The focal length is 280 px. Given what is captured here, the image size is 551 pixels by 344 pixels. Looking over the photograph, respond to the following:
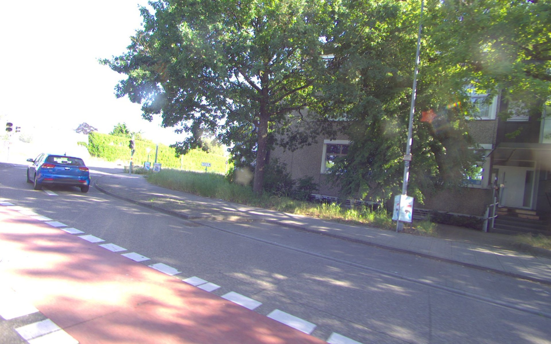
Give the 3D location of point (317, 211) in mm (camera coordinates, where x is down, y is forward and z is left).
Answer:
(1251, 11540, -1649)

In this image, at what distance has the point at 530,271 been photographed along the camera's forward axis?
6518 mm

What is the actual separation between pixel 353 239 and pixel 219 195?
25.7 ft

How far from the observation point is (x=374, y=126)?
11.8m

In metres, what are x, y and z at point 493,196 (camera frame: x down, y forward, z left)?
(0.77, 13.38, -10.23)

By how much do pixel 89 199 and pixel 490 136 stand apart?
1976 cm

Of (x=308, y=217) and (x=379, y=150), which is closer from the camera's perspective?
(x=308, y=217)

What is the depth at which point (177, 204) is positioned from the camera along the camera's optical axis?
1041cm

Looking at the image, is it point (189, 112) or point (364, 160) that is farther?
point (189, 112)

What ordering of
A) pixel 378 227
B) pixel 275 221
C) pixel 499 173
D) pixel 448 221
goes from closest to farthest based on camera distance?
1. pixel 275 221
2. pixel 378 227
3. pixel 448 221
4. pixel 499 173

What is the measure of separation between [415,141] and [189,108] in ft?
39.9

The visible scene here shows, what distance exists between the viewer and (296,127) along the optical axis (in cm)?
1889

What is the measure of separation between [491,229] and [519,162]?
6.14 m

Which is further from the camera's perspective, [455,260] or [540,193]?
[540,193]

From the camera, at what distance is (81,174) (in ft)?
36.2

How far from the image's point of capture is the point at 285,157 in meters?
22.5

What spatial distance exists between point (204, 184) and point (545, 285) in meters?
14.0

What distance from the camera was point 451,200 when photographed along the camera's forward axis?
16.6 meters

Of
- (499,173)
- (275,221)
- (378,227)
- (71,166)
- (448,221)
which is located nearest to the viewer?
(275,221)

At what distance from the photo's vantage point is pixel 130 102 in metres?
12.0

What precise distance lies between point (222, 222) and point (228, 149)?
10.6 metres

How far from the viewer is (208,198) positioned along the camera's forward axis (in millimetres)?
13731

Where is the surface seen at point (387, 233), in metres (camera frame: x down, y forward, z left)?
(1.68, 9.13, -3.58)
